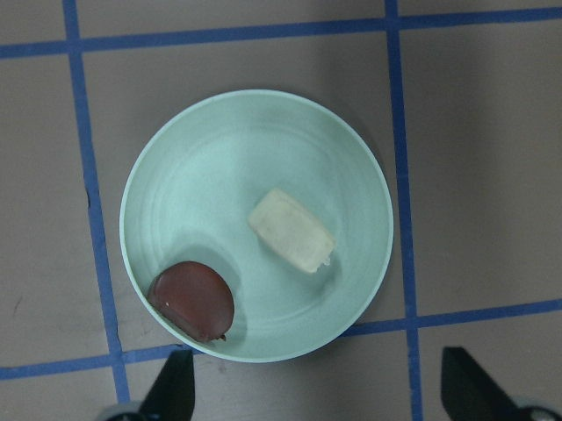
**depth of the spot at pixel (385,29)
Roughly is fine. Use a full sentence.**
Measured from the camera, the spot at pixel (385,29) is 12 inches away.

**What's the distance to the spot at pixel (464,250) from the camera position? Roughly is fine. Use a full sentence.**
The range from the camera to the spot at pixel (464,250) is 13 inches.

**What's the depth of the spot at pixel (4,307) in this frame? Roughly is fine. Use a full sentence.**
The distance between the lens and the spot at pixel (4,307) is 12 inches.

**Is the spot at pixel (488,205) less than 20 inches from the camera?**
Yep

